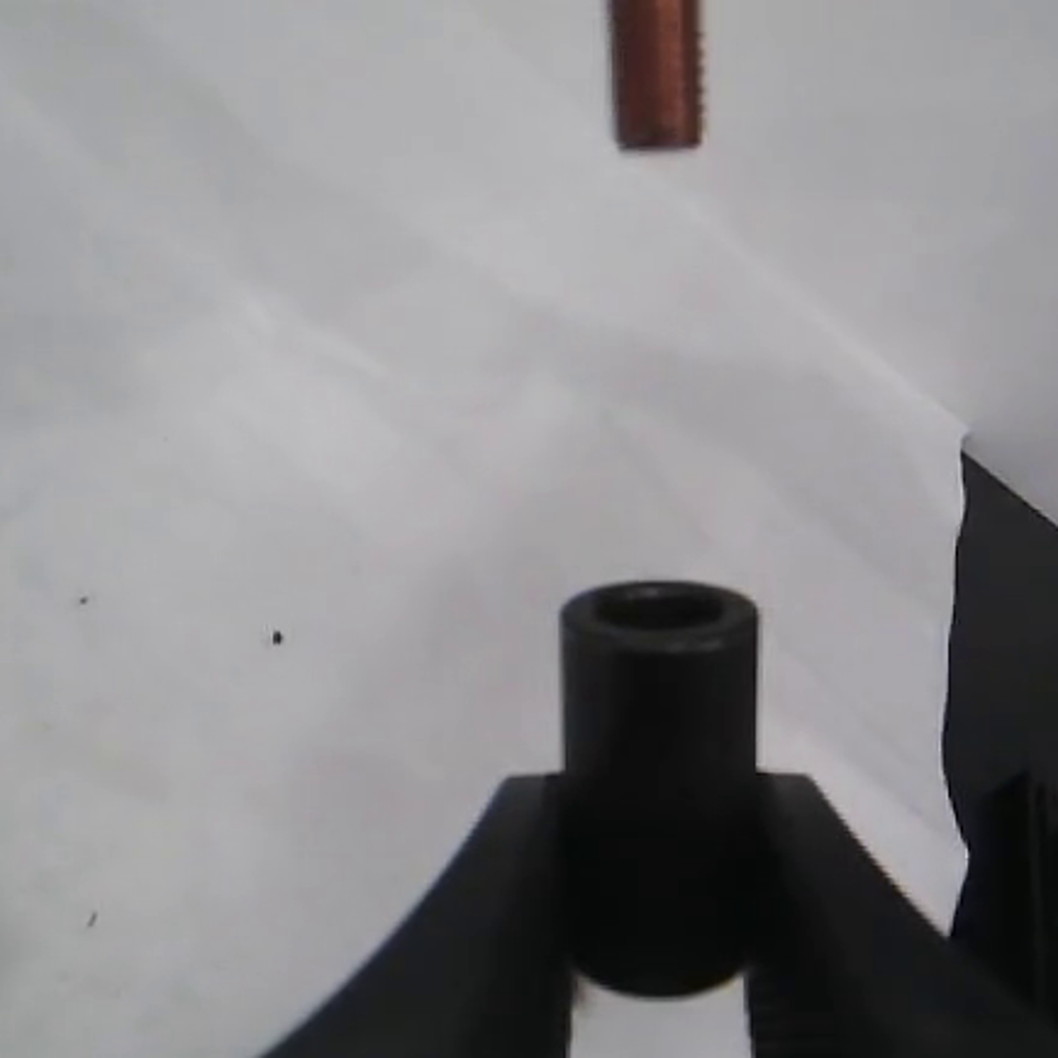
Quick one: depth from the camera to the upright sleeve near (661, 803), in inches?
Roughly 4.1 inches.
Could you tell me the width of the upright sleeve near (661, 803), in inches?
Approximately 0.7 inches.
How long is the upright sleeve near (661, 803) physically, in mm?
38 millimeters end to end.
